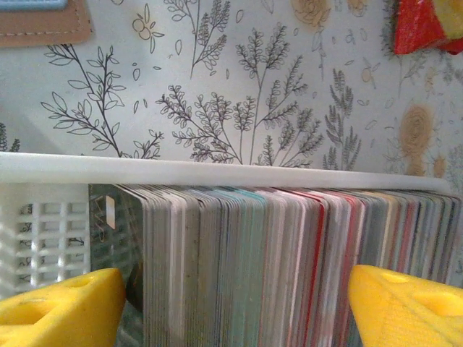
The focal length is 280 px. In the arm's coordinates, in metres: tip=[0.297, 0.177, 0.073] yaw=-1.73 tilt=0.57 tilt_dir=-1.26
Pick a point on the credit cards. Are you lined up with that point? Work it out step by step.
Credit cards: pixel (275, 261)
Spot straight below the gripper: (231, 275)
Offset right in the picture: about 0.018 m
Offset up in the picture: about 0.000 m
Picture right, in the arm's axes = (cos(yaw), sin(yaw)) = (cos(-1.73), sin(-1.73)) = (-0.159, -0.987)
Picture up, in the arm's axes = (-sin(yaw), cos(yaw)) = (0.987, -0.159)
Move = offset right * picture right + offset up * picture up = 0.018 * (-0.159, -0.987) + 0.000 * (0.987, -0.159) = (-0.003, -0.018) m
Goal = tip + move = (0.297, 0.177) + (-0.003, -0.018) = (0.294, 0.159) m
Length of the move = sqrt((-0.003)^2 + (-0.018)^2) = 0.018 m
Lined up (within 0.02 m)? 0.018 < 0.02, so yes
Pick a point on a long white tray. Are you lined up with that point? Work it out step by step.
Long white tray: pixel (218, 173)
Spot straight below the gripper: (231, 275)
Offset right in the picture: about 0.004 m
Offset up in the picture: about 0.032 m
Picture right, in the arm's axes = (cos(yaw), sin(yaw)) = (cos(-1.73), sin(-1.73)) = (-0.159, -0.987)
Picture up, in the arm's axes = (-sin(yaw), cos(yaw)) = (0.987, -0.159)
Move = offset right * picture right + offset up * picture up = 0.004 * (-0.159, -0.987) + 0.032 * (0.987, -0.159) = (0.031, -0.009) m
Goal = tip + move = (0.297, 0.177) + (0.031, -0.009) = (0.328, 0.168) m
Length of the move = sqrt(0.031^2 + (-0.009)^2) = 0.032 m
Lined up (within 0.02 m)? 0.032 >= 0.02, so no
